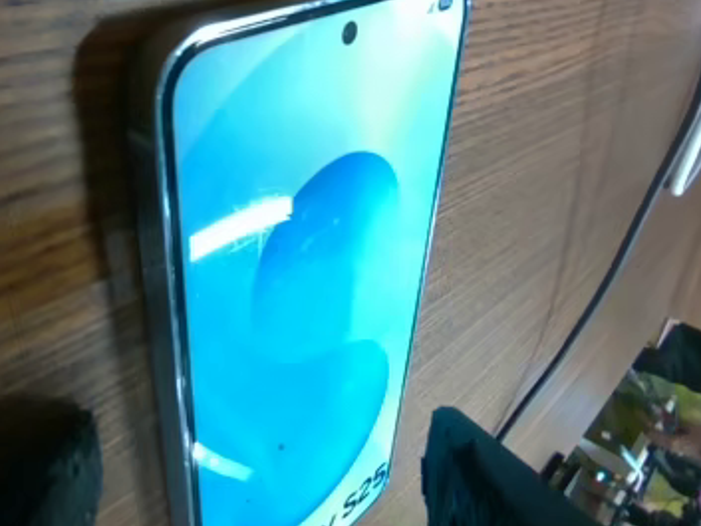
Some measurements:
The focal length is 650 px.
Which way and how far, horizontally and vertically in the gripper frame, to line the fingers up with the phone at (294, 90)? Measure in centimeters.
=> Right by 0.5 cm, up by 4.9 cm.
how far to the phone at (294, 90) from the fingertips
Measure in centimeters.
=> ~5.1 cm.
